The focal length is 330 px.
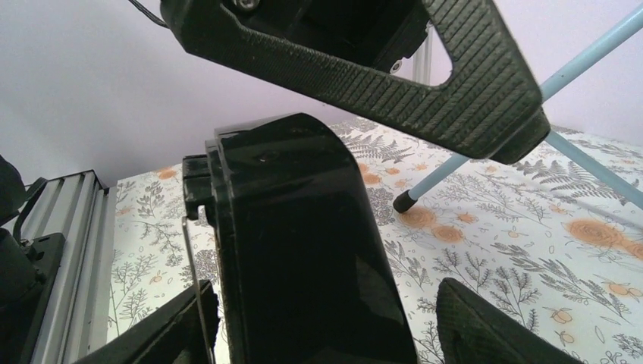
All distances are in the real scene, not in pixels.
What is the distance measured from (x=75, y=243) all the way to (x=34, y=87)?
0.276 meters

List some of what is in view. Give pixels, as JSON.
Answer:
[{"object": "small shiny black wedge-shaped box", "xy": [296, 242]}]

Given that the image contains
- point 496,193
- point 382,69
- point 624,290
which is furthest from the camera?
point 496,193

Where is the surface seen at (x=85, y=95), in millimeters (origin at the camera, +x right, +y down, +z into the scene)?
(-379, -142, 514)

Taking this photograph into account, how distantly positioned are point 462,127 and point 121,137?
0.631 meters

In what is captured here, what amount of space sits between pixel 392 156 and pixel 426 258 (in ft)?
0.772

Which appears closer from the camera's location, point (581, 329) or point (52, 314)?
point (581, 329)

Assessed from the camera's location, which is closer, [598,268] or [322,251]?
[322,251]

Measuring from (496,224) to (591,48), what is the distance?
18.2cm

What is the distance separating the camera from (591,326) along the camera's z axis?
237mm

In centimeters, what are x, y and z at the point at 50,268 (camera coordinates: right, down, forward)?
(-28.0, 8.5, 33.1)

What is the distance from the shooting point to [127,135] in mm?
565

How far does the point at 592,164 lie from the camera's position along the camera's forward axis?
280mm

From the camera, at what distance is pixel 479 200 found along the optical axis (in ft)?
1.278

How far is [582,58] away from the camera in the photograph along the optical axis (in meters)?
0.237

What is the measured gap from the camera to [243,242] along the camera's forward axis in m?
0.064

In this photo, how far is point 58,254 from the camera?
14.02 inches

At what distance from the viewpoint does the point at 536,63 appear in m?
0.571
